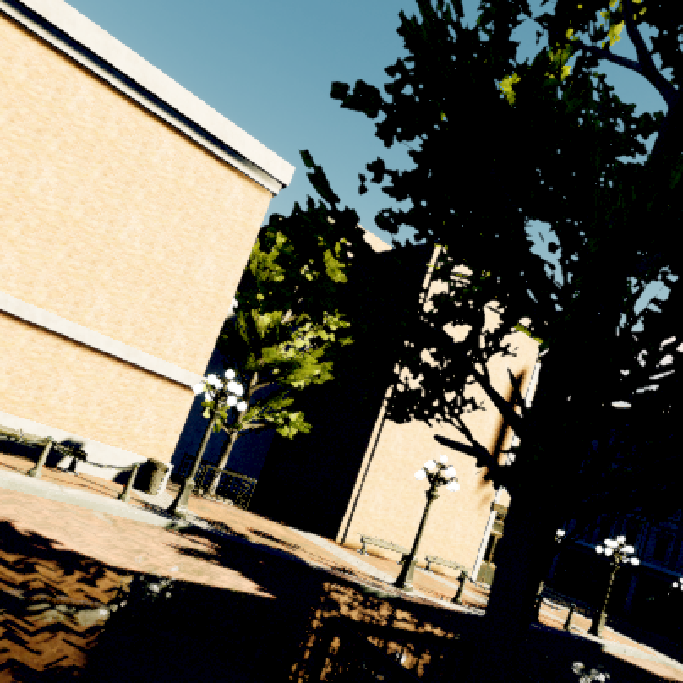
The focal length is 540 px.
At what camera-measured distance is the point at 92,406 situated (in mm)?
13325

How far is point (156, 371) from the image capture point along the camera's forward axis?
14.3 metres

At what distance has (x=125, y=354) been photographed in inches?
542

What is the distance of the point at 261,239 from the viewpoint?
31721 millimetres

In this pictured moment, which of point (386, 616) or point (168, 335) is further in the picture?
point (168, 335)

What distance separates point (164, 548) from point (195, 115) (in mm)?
11347

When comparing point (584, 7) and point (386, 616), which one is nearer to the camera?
point (584, 7)

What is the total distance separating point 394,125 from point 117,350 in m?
11.4

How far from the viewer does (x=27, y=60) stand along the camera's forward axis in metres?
12.4

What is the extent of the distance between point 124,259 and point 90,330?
2096 millimetres

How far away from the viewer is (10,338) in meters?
12.2

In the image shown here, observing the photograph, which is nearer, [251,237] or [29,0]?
[29,0]

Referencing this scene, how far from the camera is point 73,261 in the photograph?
13.1m

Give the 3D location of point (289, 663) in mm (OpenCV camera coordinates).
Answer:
(-652, 3918, 6287)

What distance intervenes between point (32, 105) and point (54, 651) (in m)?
12.7

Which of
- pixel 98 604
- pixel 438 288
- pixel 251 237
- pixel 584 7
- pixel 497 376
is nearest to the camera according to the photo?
pixel 584 7

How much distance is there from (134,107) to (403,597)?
14085mm

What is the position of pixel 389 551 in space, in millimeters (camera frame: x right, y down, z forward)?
(1663, 7852, 19968)

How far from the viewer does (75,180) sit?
43.0 feet

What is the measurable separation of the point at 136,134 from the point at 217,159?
2.35 m

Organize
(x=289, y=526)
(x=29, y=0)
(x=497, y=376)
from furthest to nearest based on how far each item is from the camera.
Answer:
(x=497, y=376), (x=289, y=526), (x=29, y=0)

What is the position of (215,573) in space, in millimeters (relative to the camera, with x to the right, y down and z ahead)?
(-2228, 4053, 8956)

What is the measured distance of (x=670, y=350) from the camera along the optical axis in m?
3.53
